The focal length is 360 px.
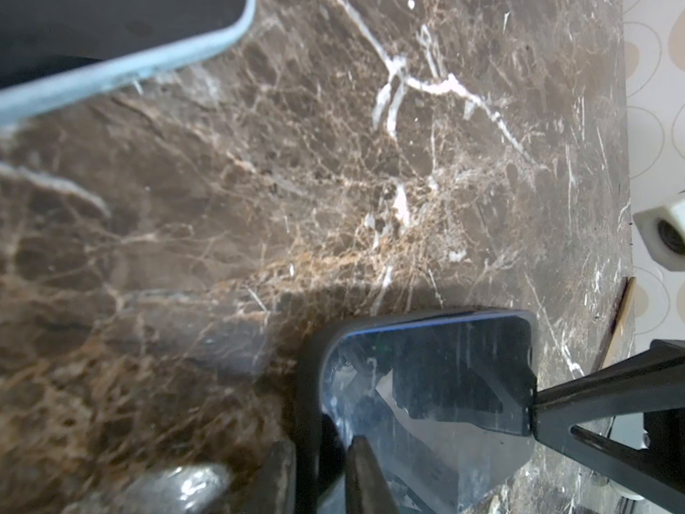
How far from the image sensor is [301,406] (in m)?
0.096

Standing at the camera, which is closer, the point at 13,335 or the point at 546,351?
the point at 13,335

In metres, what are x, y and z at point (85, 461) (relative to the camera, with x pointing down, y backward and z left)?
(0.037, -0.066, 0.050)

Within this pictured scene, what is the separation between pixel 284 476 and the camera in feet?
0.255

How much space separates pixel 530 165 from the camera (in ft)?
0.780

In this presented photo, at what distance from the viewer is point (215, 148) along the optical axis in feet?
0.279

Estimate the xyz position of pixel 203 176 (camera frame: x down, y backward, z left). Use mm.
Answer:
(-18, -83, 33)

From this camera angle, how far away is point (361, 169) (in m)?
0.123

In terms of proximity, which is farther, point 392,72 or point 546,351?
point 546,351

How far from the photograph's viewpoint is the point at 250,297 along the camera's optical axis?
0.092m

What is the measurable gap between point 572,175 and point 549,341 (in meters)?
0.137

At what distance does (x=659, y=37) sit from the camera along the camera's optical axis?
20.62 inches

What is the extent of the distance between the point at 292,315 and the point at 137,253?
4.4cm

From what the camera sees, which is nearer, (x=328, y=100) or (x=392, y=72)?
(x=328, y=100)

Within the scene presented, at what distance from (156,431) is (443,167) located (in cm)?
14.1

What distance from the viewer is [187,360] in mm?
80

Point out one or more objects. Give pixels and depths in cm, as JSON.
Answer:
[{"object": "pale-rimmed phone", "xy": [35, 21], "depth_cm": 5.4}, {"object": "black phone case", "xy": [307, 396], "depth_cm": 9.6}]

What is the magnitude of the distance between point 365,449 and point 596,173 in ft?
1.300
